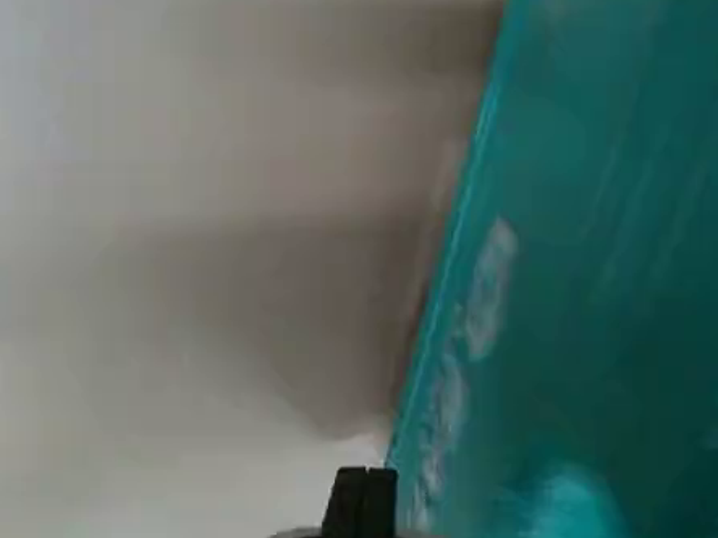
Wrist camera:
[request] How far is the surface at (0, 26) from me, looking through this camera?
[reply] 0.258 m
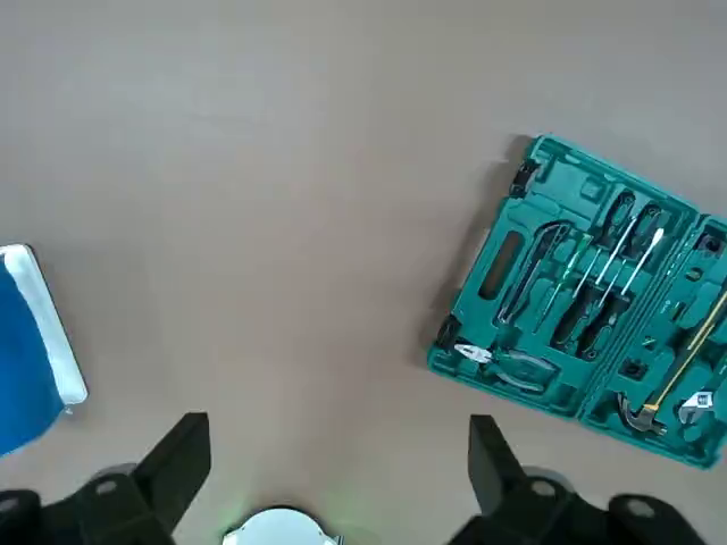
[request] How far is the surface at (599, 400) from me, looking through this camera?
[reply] 0.670 m
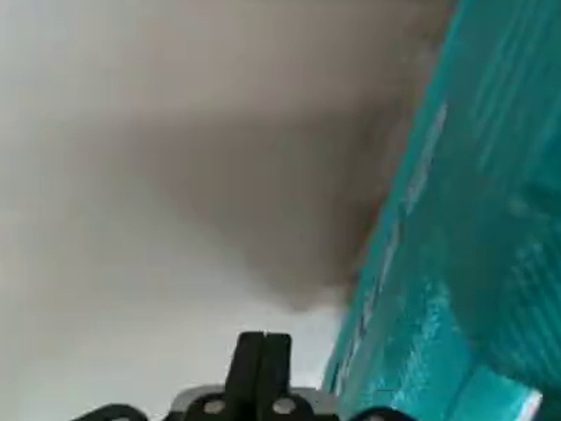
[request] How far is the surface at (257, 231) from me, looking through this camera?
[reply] 0.354 m
